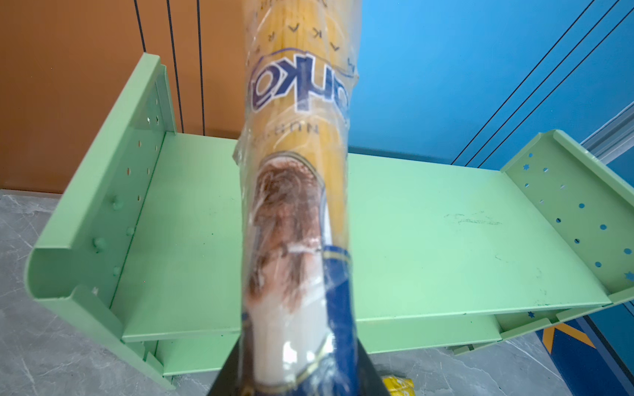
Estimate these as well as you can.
Input: Estimate, in the real 3D scene, the distance from the navy-and-yellow pasta bag @ (297, 149) to the green shelf @ (432, 246). In mm, please. A rough figure will do.
Output: 248 mm
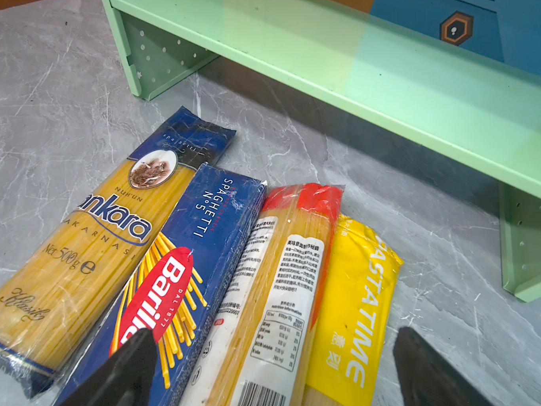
Input: Estimate, in the real 3D scene, the distance from the yellow-ended bag @ (356, 296) to the red-ended bag @ (278, 287). In mm, please. A rough figure will do.
Output: 68 mm
